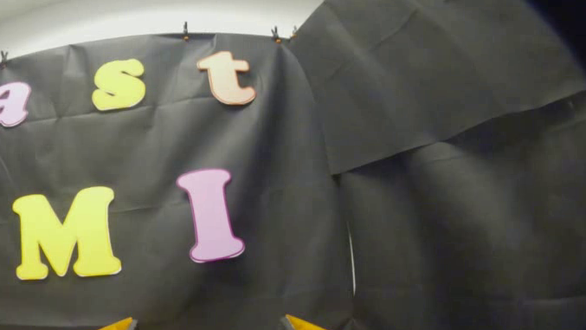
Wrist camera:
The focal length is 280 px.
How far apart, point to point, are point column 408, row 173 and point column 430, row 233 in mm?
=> 184 mm
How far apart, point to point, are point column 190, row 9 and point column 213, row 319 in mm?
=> 1717 mm
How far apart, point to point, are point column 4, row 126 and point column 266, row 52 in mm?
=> 1134 mm
